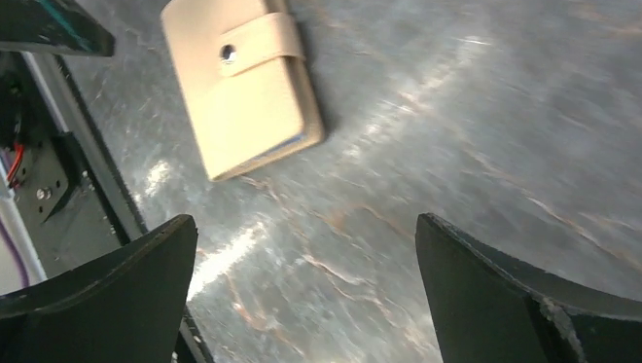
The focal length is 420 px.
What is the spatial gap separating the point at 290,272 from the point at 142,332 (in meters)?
0.139

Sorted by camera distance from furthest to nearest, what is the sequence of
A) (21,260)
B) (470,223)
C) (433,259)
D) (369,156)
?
(21,260), (369,156), (470,223), (433,259)

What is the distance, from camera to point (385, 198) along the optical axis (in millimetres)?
201

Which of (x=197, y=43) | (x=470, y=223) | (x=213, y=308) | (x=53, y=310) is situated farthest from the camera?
(x=213, y=308)

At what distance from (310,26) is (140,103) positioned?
143 millimetres

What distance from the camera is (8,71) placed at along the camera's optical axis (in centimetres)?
35.5

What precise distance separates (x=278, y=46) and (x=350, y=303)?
13.3cm

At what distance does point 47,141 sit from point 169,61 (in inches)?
5.86

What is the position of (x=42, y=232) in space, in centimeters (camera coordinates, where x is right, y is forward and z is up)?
(-24.6, 36.3, -4.5)

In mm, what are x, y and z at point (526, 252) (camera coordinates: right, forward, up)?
(83, 173, -29)

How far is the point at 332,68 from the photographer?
8.17 inches

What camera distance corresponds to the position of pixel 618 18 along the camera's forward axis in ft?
0.487

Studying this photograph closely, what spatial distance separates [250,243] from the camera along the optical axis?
24.8 centimetres

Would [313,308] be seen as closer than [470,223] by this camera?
No

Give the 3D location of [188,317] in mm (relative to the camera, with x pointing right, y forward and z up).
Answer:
(-91, 286, -93)

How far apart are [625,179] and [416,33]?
0.099 m

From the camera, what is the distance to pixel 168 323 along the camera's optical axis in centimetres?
11.8

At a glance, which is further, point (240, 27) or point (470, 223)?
point (240, 27)

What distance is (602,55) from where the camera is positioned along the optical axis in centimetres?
15.2

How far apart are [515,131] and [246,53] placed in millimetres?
128

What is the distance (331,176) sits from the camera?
0.706 feet

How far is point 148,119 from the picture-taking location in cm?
28.4
